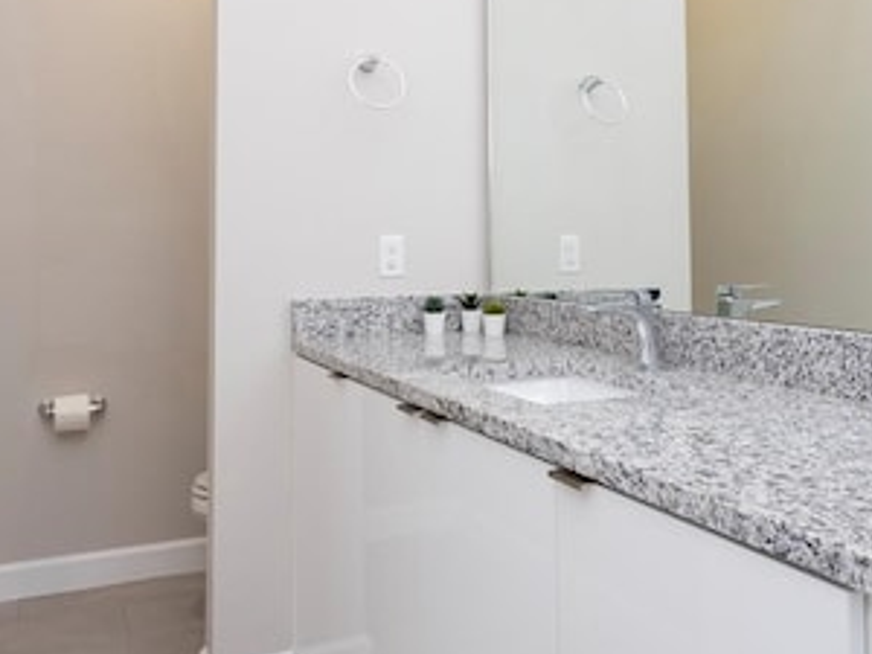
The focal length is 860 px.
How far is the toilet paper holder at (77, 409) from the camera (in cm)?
290.2
